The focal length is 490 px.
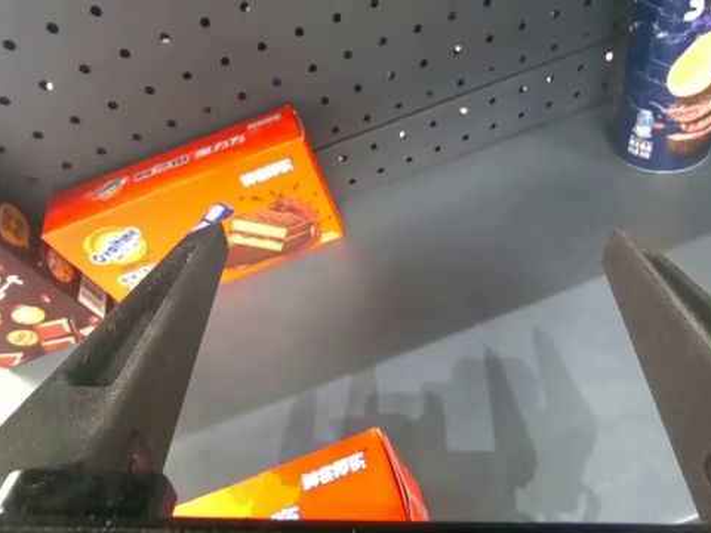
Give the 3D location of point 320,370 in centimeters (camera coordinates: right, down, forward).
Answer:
(-2.2, 6.8, 32.2)

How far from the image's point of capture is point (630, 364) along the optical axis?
277 mm

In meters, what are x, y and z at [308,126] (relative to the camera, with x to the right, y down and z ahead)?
(-0.033, -0.101, 0.356)

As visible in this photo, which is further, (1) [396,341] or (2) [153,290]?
(1) [396,341]

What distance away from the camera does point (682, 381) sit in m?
0.088

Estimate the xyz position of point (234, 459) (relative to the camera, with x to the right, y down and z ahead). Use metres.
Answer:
(-0.073, 0.118, 0.299)

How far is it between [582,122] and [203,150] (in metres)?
0.303

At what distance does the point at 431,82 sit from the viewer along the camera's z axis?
35.6 cm

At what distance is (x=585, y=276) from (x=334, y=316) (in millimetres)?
173

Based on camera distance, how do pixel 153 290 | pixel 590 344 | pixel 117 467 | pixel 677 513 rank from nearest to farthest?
pixel 117 467 < pixel 153 290 < pixel 677 513 < pixel 590 344

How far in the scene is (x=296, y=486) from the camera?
17.5cm

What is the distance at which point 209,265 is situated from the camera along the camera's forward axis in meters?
0.110

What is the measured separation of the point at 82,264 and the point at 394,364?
21.8cm

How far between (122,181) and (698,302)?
320 mm

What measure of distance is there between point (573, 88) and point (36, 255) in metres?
0.415

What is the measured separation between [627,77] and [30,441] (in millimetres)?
374

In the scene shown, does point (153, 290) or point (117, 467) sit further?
point (153, 290)

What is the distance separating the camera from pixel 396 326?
328 millimetres

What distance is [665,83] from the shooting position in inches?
11.69

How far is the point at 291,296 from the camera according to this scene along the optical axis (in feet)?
1.193

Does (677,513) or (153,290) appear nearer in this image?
(153,290)

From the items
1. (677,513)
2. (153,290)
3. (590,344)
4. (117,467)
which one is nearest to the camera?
(117,467)

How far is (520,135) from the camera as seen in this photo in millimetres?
409
